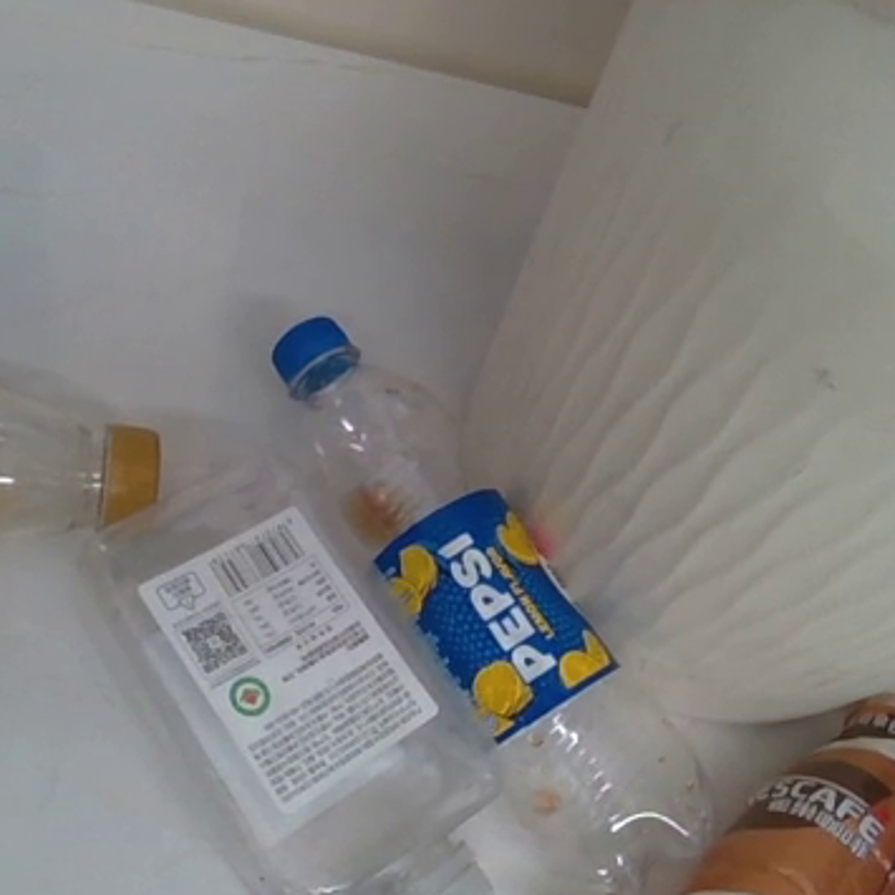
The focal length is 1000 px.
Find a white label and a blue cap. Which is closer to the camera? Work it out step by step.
White label: at (276, 636), depth ≈ 31.2 cm
Blue cap: at (313, 339), depth ≈ 37.2 cm
Depths: 31.2 < 37.2
Closer: white label
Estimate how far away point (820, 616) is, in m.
0.288
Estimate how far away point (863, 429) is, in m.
0.227
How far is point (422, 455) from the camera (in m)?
0.362
